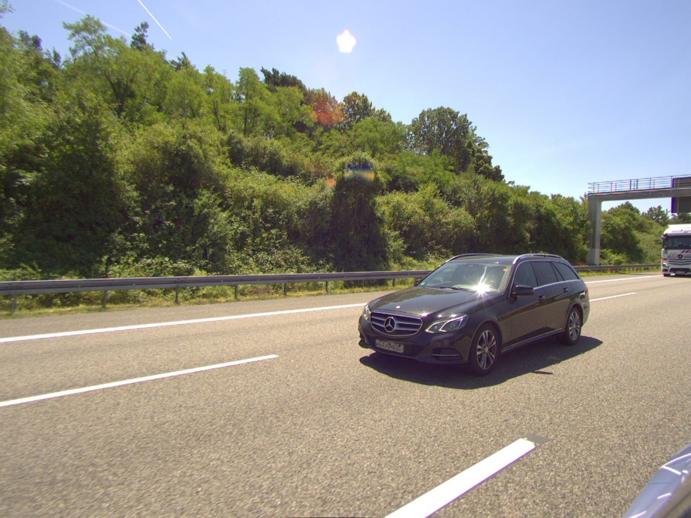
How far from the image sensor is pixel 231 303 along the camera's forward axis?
41.0 feet

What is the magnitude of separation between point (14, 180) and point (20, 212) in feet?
4.80

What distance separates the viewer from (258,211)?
67.0 ft

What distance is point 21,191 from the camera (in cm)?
1486

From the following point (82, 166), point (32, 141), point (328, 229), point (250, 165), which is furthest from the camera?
point (250, 165)

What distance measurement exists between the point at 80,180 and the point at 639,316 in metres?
16.9

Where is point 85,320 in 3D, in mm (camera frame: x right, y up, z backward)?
(-5667, -1283, -9155)

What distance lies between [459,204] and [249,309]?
24893 millimetres

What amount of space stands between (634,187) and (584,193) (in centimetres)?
1170

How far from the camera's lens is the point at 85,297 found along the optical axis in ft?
41.8

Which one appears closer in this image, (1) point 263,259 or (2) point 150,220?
(2) point 150,220

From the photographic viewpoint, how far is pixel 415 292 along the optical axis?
638 centimetres

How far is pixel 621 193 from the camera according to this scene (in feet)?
134

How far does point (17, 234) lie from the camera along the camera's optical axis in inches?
546

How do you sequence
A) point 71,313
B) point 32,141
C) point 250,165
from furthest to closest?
point 250,165, point 32,141, point 71,313

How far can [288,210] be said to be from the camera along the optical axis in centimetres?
2129

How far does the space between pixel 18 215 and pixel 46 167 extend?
1758mm

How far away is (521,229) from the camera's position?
35.5 meters

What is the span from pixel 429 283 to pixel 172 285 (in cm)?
842

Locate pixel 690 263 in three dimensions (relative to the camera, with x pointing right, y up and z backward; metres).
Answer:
(25.73, -0.34, -32.92)

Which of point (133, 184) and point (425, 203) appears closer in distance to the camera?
point (133, 184)

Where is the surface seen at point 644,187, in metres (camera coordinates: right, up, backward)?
(26.86, 6.19, -39.41)

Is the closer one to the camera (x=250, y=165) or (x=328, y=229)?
(x=328, y=229)
